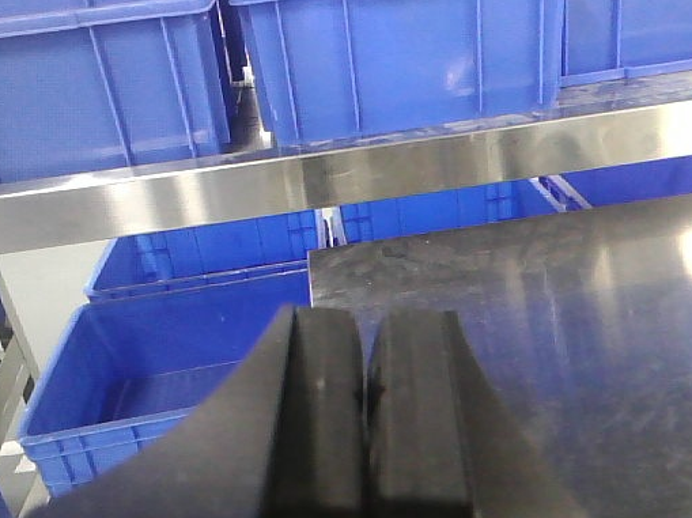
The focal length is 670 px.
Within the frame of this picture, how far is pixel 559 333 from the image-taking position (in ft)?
1.683

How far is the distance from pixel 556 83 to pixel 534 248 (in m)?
0.192

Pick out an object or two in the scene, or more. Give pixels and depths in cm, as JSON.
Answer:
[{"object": "shelf", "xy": [363, 170], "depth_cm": 65.3}]

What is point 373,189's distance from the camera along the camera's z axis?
2.177ft

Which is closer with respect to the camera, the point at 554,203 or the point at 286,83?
the point at 286,83

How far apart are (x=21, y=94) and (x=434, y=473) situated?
0.668 meters

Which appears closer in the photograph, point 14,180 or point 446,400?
point 446,400

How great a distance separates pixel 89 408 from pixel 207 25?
2.198 ft

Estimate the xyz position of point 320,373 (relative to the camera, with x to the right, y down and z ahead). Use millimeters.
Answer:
(-4, 17, 102)

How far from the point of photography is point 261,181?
0.648 m

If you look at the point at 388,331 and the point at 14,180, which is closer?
the point at 388,331

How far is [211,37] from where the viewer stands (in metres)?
0.653

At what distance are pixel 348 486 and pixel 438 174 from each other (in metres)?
0.597

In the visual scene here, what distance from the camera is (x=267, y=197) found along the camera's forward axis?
657mm

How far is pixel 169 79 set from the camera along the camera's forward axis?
64.5 cm

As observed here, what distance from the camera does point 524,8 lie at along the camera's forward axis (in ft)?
2.165

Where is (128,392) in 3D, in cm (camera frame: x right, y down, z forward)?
(-37.0, 22.5, 117.0)

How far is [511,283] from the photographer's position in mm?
585
